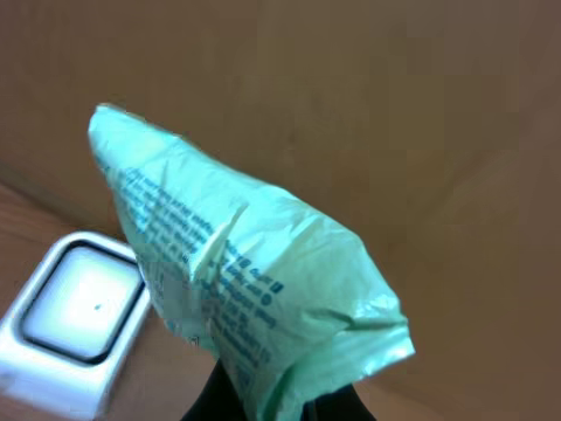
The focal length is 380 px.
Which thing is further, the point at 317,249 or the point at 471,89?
the point at 471,89

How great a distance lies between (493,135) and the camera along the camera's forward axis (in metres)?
0.21

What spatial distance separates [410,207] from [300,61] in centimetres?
12.3

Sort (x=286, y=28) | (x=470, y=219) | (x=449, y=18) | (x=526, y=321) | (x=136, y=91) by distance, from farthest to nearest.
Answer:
1. (x=526, y=321)
2. (x=136, y=91)
3. (x=470, y=219)
4. (x=286, y=28)
5. (x=449, y=18)

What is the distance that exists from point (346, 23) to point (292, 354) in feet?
0.58

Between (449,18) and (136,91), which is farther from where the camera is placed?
(136,91)

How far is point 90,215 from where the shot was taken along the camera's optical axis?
422mm

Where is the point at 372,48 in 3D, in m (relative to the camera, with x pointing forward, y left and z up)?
(0.197, -0.048, 0.085)

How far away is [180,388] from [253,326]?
1.060 ft

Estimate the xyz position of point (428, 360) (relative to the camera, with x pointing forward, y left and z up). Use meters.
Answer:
(0.389, -0.154, -0.156)

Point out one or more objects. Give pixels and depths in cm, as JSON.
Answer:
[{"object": "scanner", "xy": [73, 306], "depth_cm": 29.8}, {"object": "green packet", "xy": [236, 281], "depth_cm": 7.8}]

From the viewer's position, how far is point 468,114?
0.664 ft

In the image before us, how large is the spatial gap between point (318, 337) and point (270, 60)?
189mm

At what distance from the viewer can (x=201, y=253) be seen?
0.271 ft

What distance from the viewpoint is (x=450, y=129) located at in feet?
0.70

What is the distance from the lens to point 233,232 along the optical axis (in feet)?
0.27

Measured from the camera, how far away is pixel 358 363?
7.1cm

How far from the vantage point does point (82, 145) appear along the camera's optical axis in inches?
13.56
